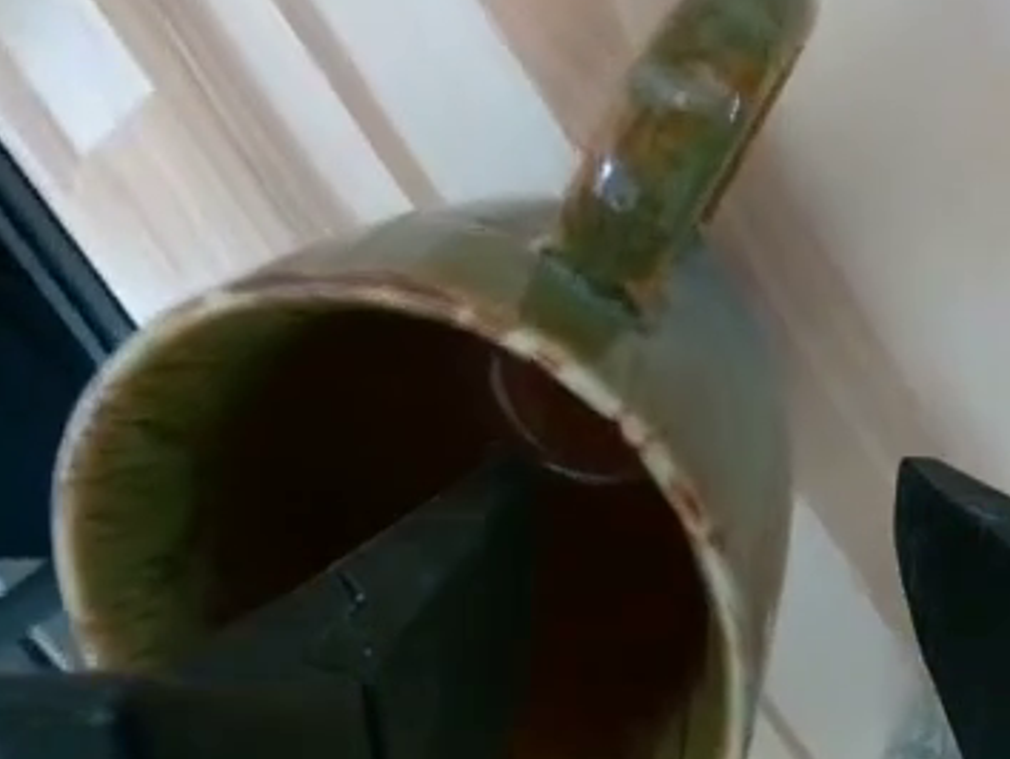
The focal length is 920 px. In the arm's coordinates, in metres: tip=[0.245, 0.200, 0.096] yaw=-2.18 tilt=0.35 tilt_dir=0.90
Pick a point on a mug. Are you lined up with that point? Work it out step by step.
Mug: at (537, 326)
Where the gripper would land: (815, 334)
Error right in the image ≈ -0.012 m
Error up in the image ≈ 0.027 m
Image right, in the arm's axes = (cos(yaw), sin(yaw)) = (cos(-2.18), sin(-2.18)) = (-0.572, -0.820)
Image up, in the arm's axes = (-sin(yaw), cos(yaw)) = (0.820, -0.572)
Move = error right * image right + error up * image up = -0.012 * (-0.572, -0.820) + 0.027 * (0.820, -0.572) = (0.029, -0.006) m
Target = tip + move = (0.245, 0.200) + (0.029, -0.006) = (0.274, 0.194) m
Length of the move = sqrt(0.029^2 + (-0.006)^2) = 0.030 m
Lined up (within 0.02 m)? 0.030 >= 0.02, so no
